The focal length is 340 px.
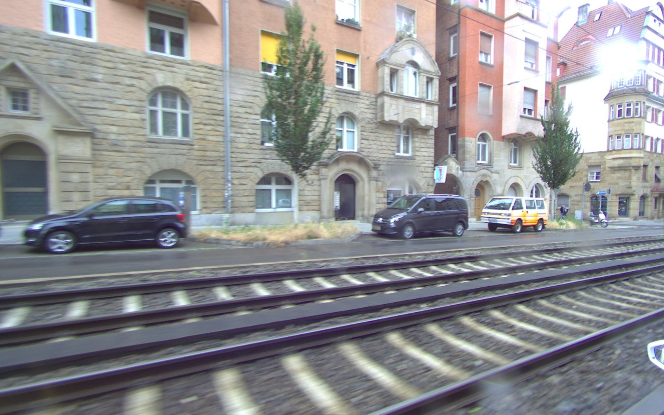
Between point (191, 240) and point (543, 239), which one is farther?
point (543, 239)

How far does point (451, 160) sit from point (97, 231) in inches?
787

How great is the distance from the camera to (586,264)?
815 cm

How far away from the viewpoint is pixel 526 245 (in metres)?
12.1

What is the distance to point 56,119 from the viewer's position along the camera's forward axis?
12015 mm

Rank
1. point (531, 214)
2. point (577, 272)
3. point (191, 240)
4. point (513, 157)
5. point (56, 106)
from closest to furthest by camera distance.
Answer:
point (577, 272), point (191, 240), point (56, 106), point (531, 214), point (513, 157)

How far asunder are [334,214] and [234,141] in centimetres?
654

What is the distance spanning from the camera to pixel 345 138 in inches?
743

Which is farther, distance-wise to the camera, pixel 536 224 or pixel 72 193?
pixel 536 224

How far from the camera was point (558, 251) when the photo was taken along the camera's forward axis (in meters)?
11.2

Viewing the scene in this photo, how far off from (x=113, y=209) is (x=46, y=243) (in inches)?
64.2

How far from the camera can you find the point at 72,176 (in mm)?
12213

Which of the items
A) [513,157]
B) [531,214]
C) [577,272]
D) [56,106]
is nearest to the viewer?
[577,272]

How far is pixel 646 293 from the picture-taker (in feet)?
20.5

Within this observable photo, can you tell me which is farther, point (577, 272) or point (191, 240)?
point (191, 240)

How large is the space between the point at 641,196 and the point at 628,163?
606 cm

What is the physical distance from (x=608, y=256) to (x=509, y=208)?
9.38 meters

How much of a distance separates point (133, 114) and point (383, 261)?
1143 centimetres

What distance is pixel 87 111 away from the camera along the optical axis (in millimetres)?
12507

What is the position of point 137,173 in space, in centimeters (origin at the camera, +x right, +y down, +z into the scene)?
(-775, -137, 1340)

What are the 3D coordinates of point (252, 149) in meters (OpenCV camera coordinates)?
(-3.77, -2.67, 15.75)

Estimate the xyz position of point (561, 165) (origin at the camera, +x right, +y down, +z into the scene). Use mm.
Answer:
(14607, -2739, 21927)

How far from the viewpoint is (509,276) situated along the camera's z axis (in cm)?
662
